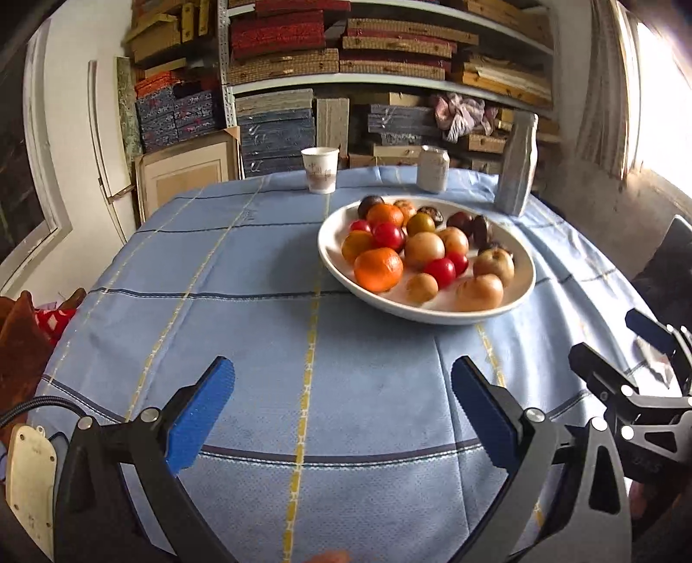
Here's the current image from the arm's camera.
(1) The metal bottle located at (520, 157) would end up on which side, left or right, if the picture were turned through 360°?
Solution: right
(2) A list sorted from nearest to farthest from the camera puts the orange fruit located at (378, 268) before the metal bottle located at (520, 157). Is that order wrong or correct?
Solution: correct
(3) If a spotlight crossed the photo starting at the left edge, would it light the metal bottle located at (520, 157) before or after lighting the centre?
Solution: after
